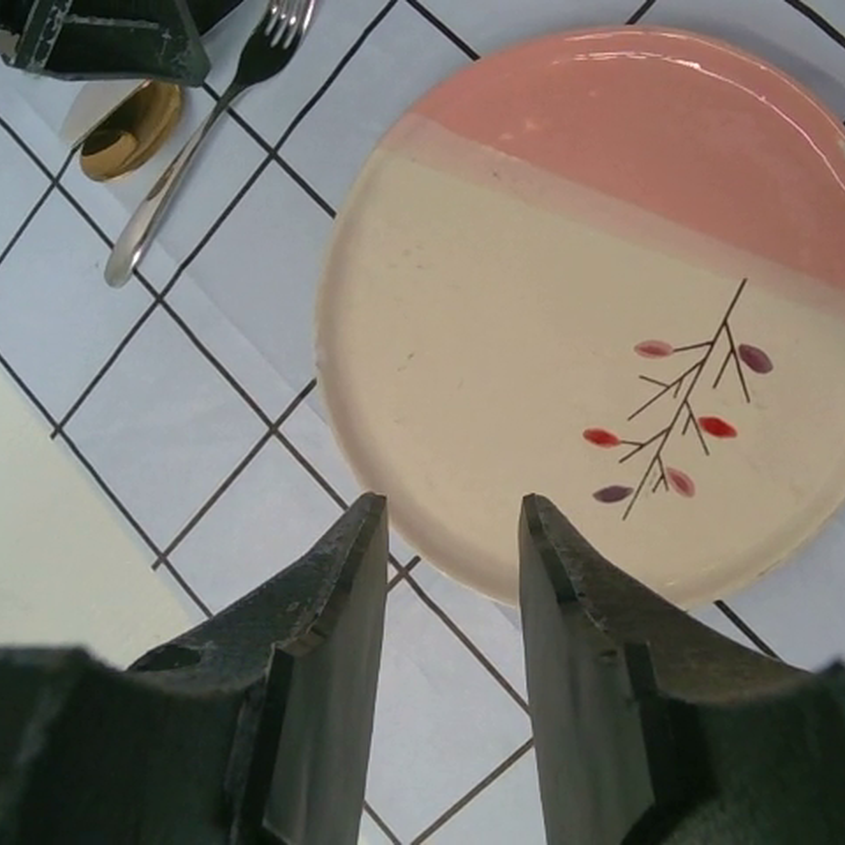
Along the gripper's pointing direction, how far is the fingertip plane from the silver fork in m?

0.244

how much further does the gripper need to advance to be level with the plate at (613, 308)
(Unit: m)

0.122

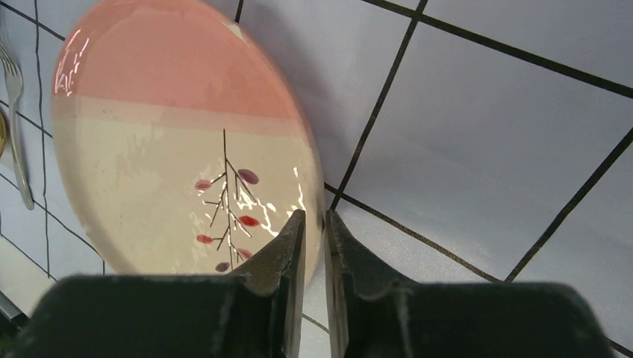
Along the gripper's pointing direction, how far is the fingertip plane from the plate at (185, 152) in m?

0.047

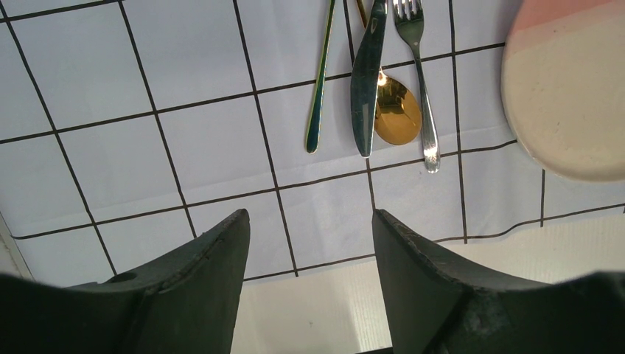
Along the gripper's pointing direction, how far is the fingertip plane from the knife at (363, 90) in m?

0.130

